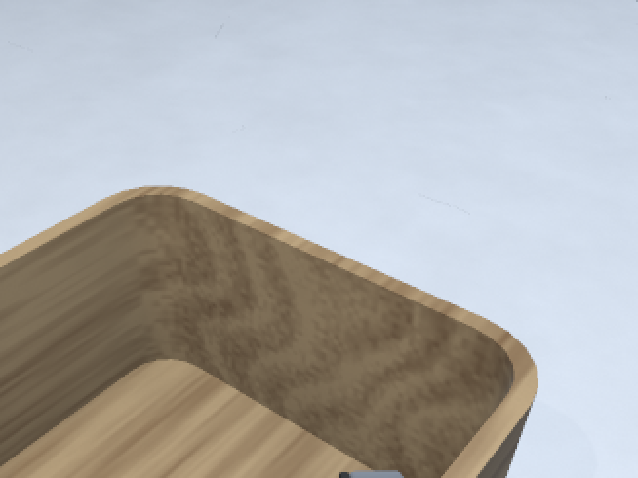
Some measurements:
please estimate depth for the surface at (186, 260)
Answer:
roughly 27.3 centimeters
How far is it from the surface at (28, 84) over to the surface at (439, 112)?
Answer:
roughly 27.1 centimeters
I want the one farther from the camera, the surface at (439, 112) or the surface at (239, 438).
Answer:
the surface at (439, 112)
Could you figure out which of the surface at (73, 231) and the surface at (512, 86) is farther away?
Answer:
the surface at (512, 86)
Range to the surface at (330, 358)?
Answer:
roughly 25.2 centimeters
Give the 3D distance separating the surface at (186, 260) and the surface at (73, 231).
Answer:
roughly 4.6 centimeters
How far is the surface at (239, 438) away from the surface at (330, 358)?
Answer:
roughly 4.9 centimeters
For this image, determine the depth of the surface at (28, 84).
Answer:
roughly 51.9 centimeters
